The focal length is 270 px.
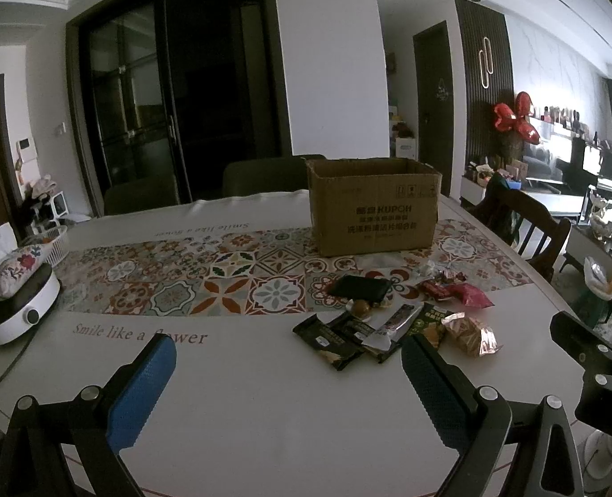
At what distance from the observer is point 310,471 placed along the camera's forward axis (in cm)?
18.0

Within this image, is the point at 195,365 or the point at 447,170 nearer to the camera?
the point at 195,365

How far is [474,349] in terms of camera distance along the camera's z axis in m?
0.25

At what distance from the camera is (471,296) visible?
334 mm

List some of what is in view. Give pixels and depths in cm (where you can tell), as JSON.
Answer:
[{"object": "table", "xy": [274, 436], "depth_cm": 21.4}, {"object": "white round cooker", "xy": [18, 307]}, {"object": "flat dark pouch", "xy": [361, 287], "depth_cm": 39.1}, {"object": "flowery tissue pack", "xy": [12, 267]}, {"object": "tiled runner", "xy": [185, 276], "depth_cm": 47.3}]

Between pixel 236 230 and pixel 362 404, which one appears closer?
pixel 362 404

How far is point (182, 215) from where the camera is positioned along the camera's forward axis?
0.78 m

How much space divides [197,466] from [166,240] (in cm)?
55.6

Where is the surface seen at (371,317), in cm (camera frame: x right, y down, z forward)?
(8.9, 9.3, 35.3)

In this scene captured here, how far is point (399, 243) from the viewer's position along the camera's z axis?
492 millimetres

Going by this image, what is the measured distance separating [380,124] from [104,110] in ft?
6.18

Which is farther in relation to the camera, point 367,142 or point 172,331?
point 367,142

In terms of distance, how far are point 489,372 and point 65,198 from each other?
98.83 inches

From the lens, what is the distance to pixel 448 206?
689 millimetres

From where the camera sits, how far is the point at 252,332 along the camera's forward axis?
34.3 centimetres

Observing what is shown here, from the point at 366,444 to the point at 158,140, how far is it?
1930 millimetres

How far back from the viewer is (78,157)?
1395mm

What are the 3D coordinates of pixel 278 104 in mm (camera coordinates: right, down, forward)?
(-142, -814, 1393)
